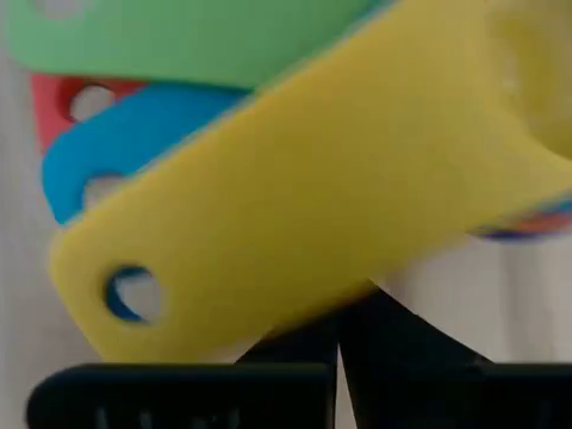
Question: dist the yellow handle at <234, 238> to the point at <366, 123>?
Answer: roughly 0.030 metres

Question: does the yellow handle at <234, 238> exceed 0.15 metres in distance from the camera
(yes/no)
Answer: no

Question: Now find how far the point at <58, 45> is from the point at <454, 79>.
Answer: Just about 0.069 metres.

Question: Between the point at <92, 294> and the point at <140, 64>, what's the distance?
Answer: 0.043 metres or so.

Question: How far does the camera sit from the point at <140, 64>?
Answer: Approximately 0.068 metres.

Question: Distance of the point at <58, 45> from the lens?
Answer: Approximately 0.069 metres.

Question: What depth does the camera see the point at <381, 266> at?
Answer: It's 0.069 metres away.

